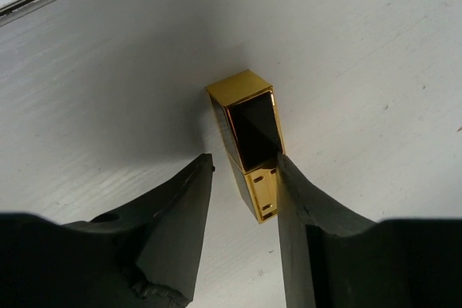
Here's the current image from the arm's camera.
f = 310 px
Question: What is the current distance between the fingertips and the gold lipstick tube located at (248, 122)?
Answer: Approx. 0.026 meters.

